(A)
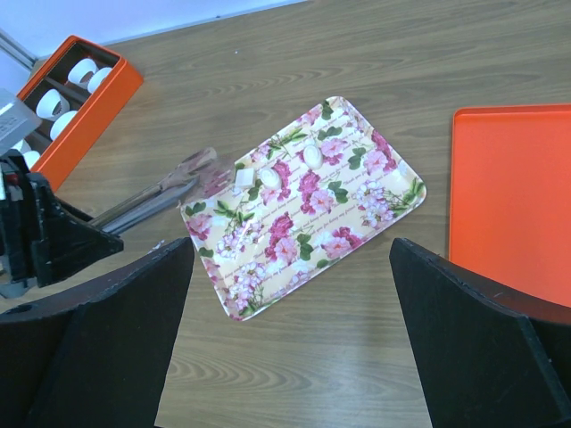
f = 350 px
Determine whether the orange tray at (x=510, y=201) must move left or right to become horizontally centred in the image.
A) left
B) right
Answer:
A
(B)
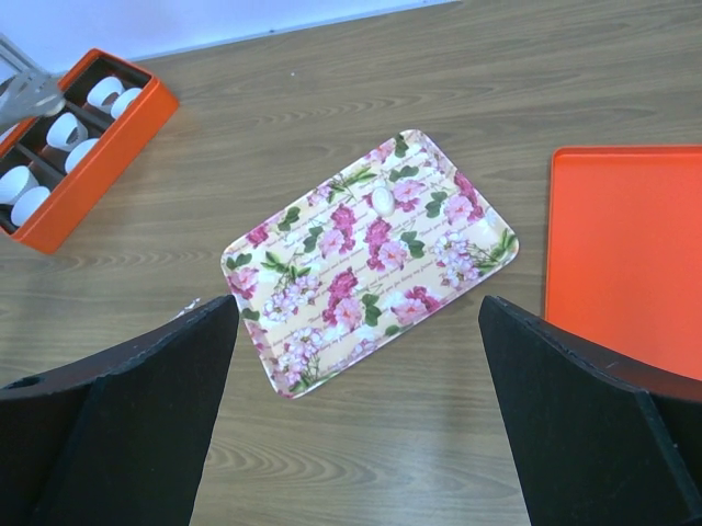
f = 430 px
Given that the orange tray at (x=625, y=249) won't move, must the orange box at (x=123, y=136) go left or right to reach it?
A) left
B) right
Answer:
B
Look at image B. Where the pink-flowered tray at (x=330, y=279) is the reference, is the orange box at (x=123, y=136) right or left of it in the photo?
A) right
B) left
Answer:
B
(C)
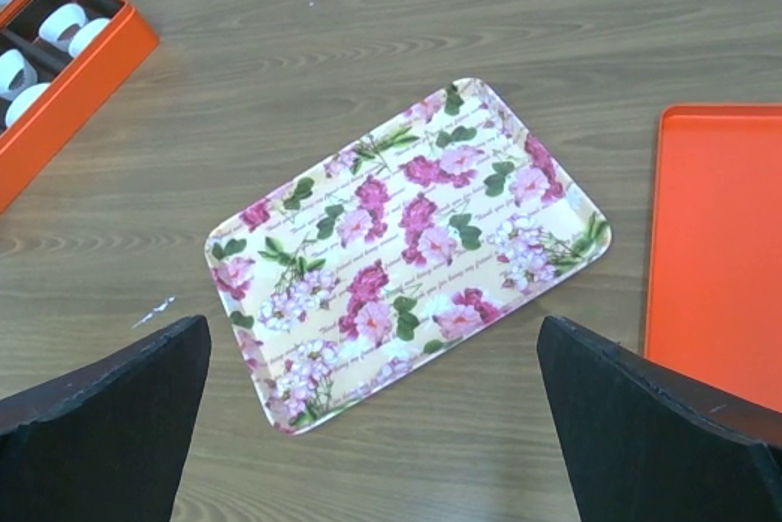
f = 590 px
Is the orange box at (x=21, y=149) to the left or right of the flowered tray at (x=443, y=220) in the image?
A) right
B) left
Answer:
B
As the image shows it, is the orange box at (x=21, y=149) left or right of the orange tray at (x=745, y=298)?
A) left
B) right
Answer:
A
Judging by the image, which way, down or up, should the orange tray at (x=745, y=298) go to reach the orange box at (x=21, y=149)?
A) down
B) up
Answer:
B
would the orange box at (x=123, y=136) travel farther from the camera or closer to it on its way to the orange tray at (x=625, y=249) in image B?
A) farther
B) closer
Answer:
B
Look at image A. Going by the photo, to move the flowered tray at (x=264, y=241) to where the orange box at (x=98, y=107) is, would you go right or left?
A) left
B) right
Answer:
A
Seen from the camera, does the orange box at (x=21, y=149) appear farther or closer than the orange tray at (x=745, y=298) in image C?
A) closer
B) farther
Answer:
B
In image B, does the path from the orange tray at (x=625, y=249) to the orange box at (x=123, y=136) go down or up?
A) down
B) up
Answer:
B
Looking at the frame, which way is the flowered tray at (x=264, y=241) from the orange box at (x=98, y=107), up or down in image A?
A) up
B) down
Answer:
B
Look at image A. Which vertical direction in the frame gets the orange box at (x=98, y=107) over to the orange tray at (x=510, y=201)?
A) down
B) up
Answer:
A
